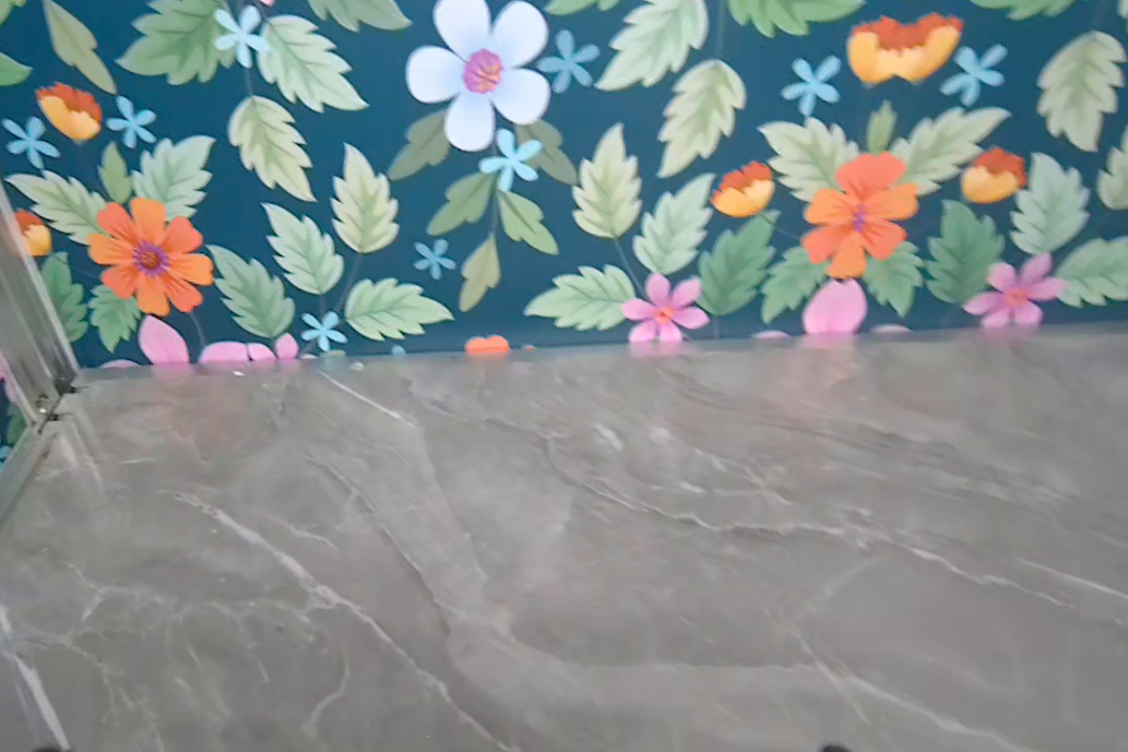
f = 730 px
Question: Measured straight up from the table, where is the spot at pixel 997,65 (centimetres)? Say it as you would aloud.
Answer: seventeen centimetres

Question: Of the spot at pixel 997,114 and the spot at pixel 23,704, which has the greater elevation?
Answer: the spot at pixel 997,114

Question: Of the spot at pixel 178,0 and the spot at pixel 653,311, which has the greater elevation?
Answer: the spot at pixel 178,0

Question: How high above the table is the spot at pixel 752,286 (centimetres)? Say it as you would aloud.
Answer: three centimetres

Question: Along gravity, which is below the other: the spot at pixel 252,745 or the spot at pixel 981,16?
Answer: the spot at pixel 252,745

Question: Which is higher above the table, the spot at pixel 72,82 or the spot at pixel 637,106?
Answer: the spot at pixel 72,82

